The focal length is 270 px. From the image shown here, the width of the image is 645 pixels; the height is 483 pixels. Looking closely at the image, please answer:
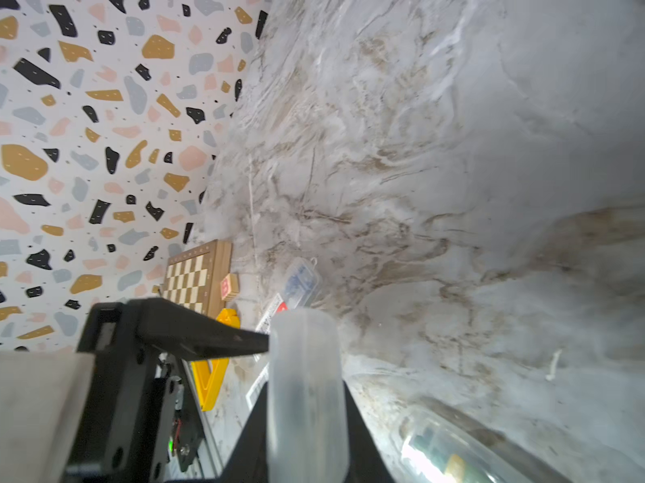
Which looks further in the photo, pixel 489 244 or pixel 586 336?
pixel 489 244

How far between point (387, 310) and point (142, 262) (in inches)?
25.18

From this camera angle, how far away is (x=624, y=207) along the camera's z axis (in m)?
0.155

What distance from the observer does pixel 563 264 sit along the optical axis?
6.55 inches

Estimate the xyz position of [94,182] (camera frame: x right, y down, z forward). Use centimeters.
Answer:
(-47.7, -11.5, 53.2)

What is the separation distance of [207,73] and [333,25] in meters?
0.350

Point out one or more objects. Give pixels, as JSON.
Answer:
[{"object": "frosted case", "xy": [307, 368]}]

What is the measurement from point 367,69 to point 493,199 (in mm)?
209

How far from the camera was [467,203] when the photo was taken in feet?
0.690

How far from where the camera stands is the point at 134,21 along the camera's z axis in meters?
0.492

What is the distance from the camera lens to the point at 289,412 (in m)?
0.073

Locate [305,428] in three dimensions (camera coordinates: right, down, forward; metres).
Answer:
(-0.005, 0.046, 0.071)

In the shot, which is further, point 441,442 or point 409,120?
point 409,120

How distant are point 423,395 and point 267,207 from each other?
11.53 inches

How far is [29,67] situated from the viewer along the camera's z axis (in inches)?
16.91

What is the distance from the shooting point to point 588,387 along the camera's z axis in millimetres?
150

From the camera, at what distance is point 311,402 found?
0.074 metres

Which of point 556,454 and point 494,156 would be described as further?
point 494,156
